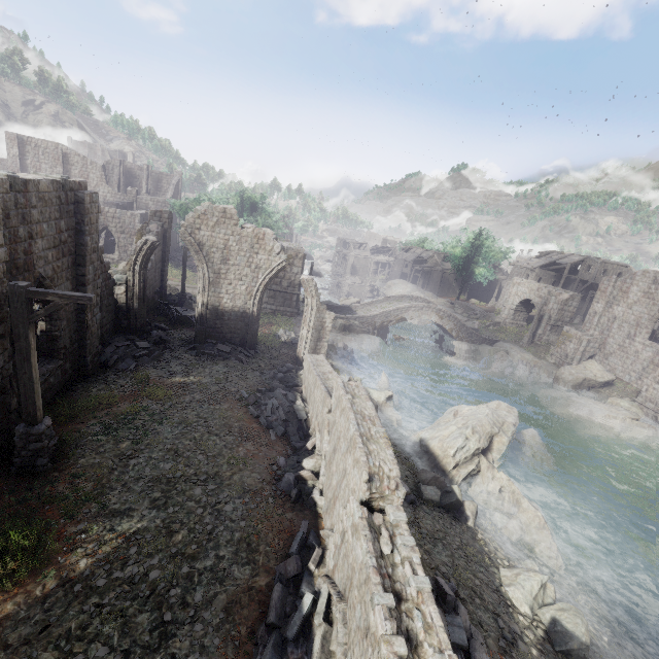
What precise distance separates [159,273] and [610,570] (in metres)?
29.8

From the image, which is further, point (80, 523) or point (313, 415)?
point (313, 415)

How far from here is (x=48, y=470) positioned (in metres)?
8.38

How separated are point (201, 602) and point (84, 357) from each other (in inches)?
419

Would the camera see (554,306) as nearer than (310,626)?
No

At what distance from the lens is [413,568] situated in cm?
488

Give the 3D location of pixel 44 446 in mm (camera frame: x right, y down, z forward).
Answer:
(-7156, 2937, 8281)

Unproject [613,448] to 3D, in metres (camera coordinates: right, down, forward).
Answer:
(18.46, 7.74, 21.44)

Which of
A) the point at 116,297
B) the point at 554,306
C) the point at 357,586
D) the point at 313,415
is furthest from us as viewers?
the point at 554,306

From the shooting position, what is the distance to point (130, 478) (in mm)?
8648

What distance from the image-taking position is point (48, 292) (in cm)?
728

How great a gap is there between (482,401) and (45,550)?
2661 centimetres

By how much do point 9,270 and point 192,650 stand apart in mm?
9504

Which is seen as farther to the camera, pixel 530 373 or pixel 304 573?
pixel 530 373

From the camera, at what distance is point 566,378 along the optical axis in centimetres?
2867

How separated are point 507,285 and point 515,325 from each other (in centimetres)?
1320

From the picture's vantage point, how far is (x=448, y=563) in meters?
8.50

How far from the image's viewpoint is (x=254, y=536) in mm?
7535

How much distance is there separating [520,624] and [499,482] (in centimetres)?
645

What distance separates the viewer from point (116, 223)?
3438 cm

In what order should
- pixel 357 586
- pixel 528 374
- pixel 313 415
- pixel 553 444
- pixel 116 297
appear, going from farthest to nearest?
pixel 528 374 > pixel 553 444 > pixel 116 297 > pixel 313 415 > pixel 357 586

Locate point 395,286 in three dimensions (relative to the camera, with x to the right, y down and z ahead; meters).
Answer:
(13.53, -8.71, 67.12)

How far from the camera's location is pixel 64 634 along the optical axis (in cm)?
534
